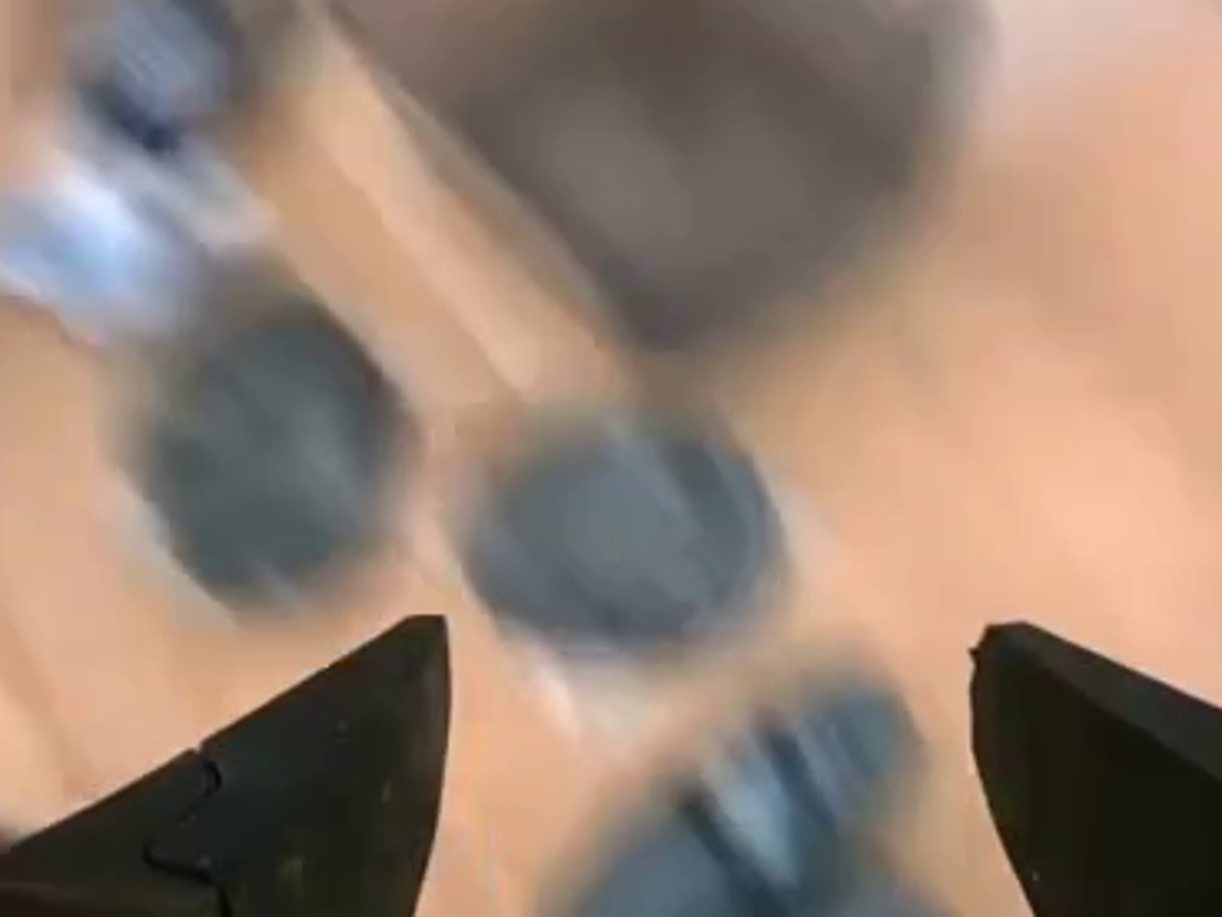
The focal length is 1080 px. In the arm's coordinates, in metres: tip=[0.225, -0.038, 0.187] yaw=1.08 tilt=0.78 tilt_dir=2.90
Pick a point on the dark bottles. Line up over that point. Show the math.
Dark bottles: pixel (768, 862)
Going straight down, the gripper lands at: (807, 820)
Error right in the image ≈ -0.010 m
Error up in the image ≈ -0.010 m
Image right, in the arm's axes = (cos(yaw), sin(yaw)) = (cos(1.08), sin(1.08)) = (0.471, 0.882)
Image up, in the arm's axes = (-sin(yaw), cos(yaw)) = (-0.882, 0.471)
Move = error right × image right + error up × image up = -0.010 × (0.471, 0.882) + (-0.010) × (-0.882, 0.471) = (0.004, -0.014) m
Goal = tip + move = (0.225, -0.038) + (0.004, -0.014) = (0.229, -0.052) m
Length of the move = √(0.004² + (-0.014)²) = 0.015 m
Lined up to begin with (within 0.02 m)? 0.015 < 0.02, so yes
